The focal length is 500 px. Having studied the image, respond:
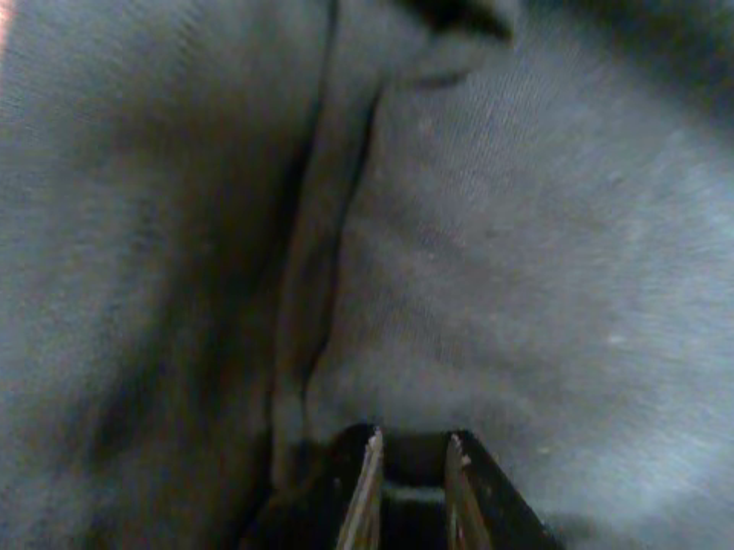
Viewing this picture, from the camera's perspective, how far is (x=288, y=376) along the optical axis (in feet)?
0.310

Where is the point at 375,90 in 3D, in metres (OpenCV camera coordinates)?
(0.002, -0.035, 0.094)

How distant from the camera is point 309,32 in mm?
92

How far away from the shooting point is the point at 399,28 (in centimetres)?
9.0

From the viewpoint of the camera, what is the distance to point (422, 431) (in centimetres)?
9.5

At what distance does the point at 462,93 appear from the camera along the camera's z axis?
0.091 m

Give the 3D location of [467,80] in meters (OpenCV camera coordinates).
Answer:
(0.019, -0.036, 0.091)

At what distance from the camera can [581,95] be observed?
0.298ft

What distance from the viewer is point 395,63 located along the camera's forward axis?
92 millimetres

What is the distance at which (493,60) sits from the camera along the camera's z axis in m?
0.090

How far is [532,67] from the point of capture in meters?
0.090
